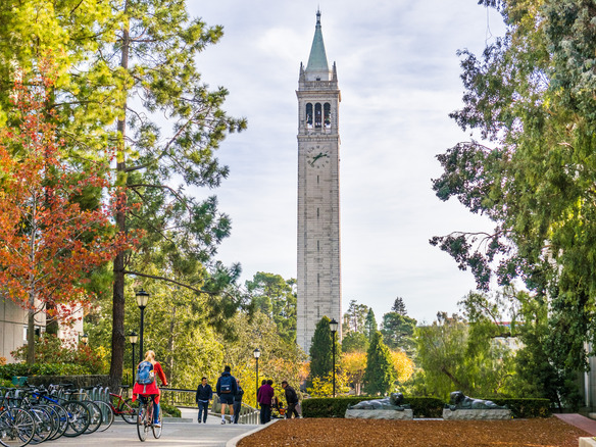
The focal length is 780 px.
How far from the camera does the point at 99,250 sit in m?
21.0

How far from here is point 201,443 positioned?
13765 millimetres

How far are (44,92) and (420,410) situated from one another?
14031 millimetres

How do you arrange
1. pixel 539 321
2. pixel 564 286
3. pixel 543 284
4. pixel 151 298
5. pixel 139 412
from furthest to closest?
pixel 151 298
pixel 539 321
pixel 543 284
pixel 564 286
pixel 139 412

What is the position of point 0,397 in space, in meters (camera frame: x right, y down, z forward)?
(-4.74, 2.77, 12.40)

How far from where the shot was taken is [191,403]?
1445 inches

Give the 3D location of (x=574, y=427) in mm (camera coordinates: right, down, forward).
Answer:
(6747, 4977, 19114)

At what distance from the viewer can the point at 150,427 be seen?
1425 cm

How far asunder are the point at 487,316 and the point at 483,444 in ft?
66.3

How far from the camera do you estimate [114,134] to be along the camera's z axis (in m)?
22.9

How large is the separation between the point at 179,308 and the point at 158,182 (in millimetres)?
18478

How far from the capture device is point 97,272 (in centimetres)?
2344

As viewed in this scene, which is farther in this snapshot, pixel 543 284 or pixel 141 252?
pixel 141 252

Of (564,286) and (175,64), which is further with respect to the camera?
(175,64)

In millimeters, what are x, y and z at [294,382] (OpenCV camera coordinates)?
(-273, 12022, 59124)

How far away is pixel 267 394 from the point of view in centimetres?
2220

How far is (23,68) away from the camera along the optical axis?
68.8 feet

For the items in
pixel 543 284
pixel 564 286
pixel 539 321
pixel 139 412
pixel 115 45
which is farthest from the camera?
pixel 539 321

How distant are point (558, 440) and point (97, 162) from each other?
13.9 m

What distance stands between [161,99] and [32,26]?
500 cm

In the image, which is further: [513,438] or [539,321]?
[539,321]

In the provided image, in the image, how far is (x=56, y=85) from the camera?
67.5 feet

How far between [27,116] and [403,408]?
1280 cm
